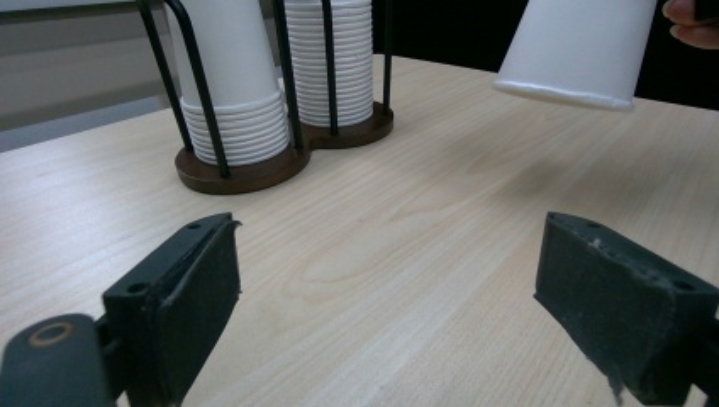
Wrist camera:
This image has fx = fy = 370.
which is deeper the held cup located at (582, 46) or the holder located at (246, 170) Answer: The holder.
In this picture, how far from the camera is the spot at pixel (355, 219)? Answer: 230mm.
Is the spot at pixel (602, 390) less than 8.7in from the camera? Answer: Yes.
